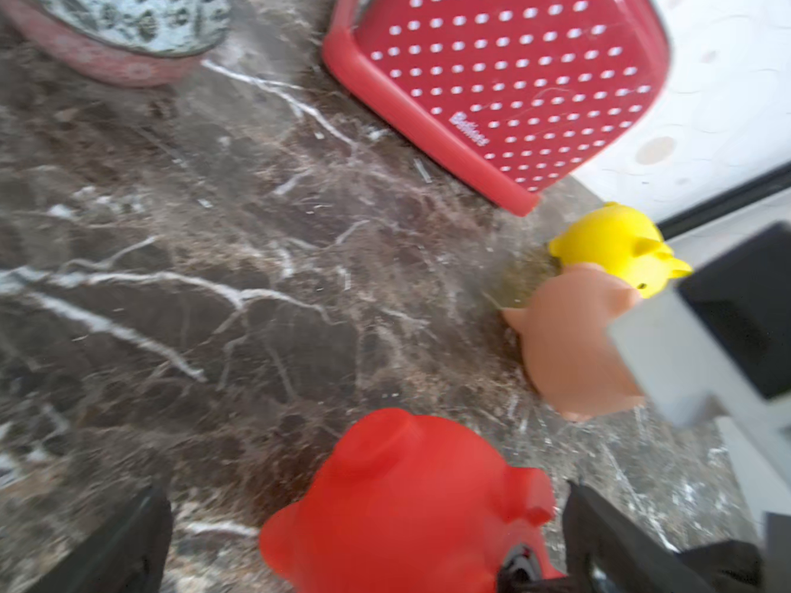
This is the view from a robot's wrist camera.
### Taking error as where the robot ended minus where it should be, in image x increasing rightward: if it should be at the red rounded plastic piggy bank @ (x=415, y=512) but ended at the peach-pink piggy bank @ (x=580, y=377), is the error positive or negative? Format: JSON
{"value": "positive"}

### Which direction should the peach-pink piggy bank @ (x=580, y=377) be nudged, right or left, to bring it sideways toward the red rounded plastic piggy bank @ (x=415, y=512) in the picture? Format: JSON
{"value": "left"}

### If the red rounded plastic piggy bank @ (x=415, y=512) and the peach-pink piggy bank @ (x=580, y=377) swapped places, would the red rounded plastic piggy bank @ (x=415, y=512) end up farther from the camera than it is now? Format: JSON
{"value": "yes"}

